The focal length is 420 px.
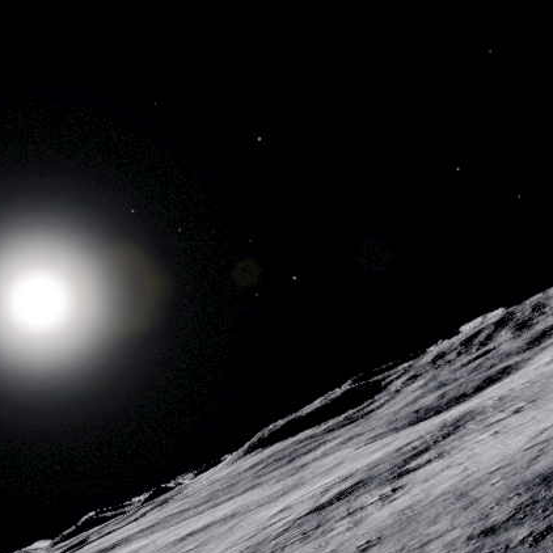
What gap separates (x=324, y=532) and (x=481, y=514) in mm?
8684

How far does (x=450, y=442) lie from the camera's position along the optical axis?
24.3m

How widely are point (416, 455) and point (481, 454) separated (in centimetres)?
779

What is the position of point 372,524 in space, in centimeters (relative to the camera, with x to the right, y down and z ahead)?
(381, 964, 1630)

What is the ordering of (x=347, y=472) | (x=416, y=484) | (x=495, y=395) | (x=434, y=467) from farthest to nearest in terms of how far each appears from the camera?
(x=495, y=395), (x=347, y=472), (x=434, y=467), (x=416, y=484)

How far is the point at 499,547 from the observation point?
9977 millimetres

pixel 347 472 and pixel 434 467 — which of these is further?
pixel 347 472

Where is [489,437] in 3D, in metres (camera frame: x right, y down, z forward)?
(10.81, 8.12, 20.70)

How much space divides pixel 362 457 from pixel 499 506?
25.8 metres

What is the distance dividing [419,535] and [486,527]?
8.12 ft

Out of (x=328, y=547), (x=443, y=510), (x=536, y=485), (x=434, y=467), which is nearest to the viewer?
(x=536, y=485)

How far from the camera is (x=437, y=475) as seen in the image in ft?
61.0

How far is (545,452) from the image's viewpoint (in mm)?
14441

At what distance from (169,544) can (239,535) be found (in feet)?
54.3

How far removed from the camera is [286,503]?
31581mm

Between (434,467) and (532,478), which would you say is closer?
(532,478)

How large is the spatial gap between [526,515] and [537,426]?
29.4 feet

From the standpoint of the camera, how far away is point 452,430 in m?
27.7

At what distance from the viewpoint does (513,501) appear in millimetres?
11987

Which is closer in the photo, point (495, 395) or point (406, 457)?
point (406, 457)

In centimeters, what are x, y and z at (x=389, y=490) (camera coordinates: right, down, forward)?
(552, 1029, 2006)

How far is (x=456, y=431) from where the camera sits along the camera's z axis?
87.2 feet

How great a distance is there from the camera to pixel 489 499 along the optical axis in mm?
12922
